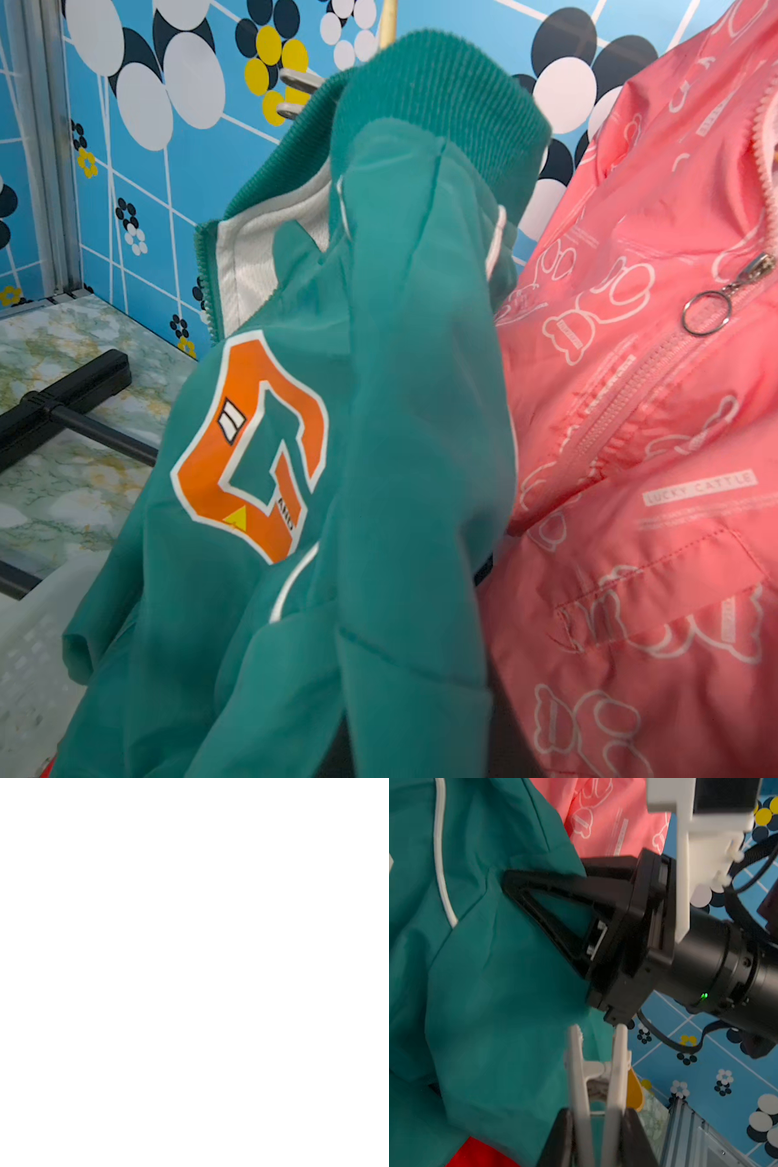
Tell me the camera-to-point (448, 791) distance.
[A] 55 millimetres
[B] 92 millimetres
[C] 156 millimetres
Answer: C
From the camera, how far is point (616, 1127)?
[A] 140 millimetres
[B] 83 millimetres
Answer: B
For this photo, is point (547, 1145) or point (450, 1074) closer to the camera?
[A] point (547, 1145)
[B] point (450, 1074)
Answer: A
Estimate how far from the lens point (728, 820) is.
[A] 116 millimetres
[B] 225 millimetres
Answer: A
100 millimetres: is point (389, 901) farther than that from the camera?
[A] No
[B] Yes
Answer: B
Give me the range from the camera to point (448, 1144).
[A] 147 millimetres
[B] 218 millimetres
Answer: B
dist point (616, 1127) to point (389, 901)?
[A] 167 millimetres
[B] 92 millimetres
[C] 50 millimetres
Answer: A
